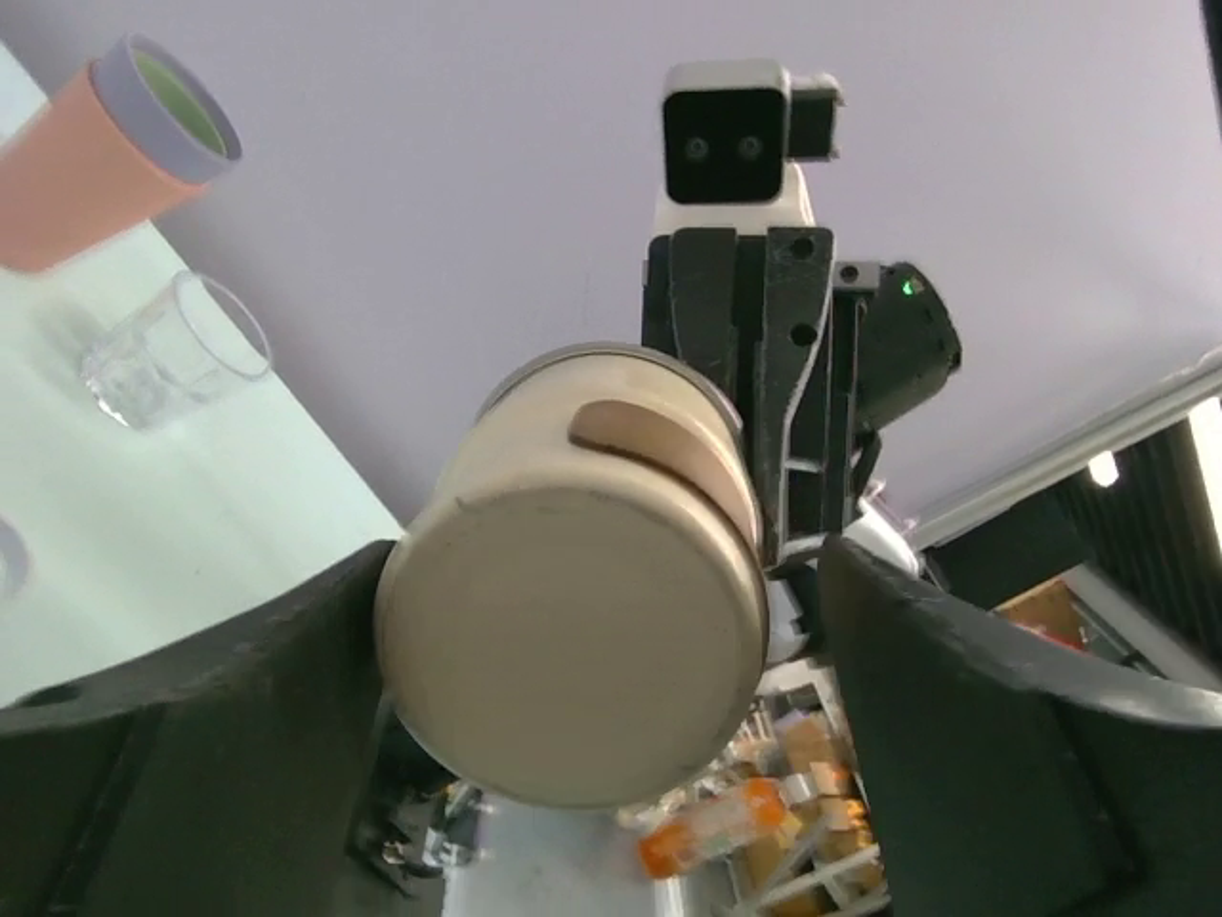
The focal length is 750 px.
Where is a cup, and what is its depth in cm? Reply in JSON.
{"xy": [193, 344], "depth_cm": 48.5}
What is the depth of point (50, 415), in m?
0.447
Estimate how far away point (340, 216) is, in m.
0.708
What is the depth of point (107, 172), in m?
0.441
